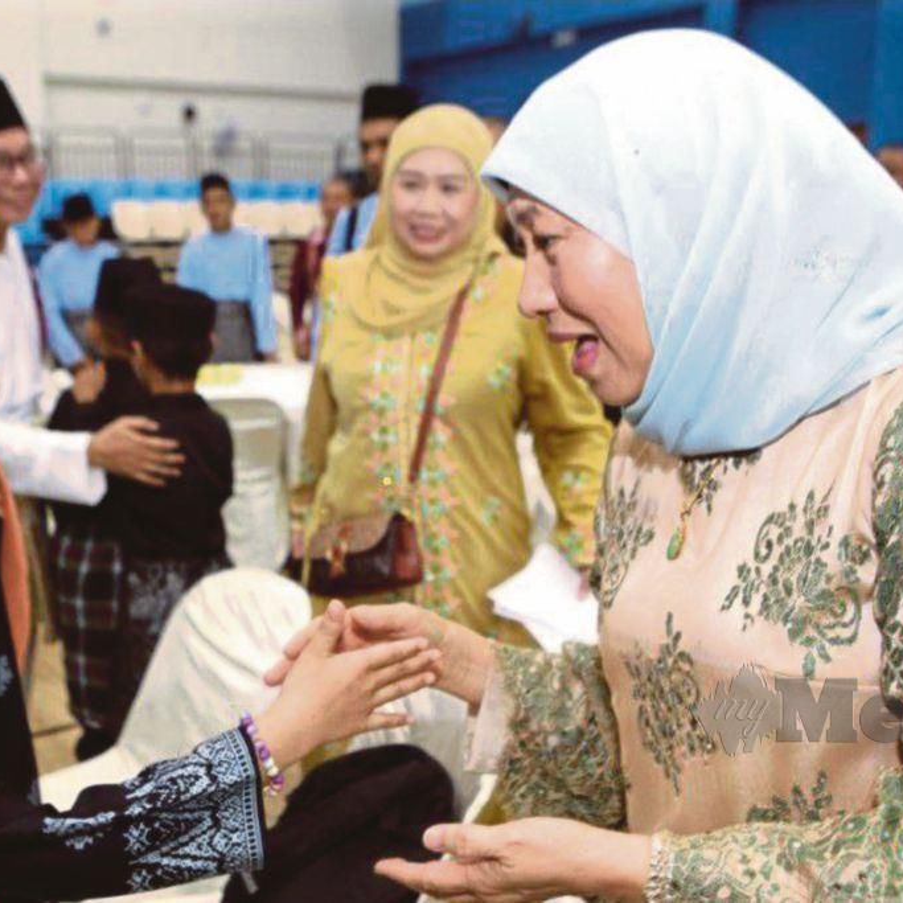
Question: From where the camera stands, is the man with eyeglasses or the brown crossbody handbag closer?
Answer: brown crossbody handbag

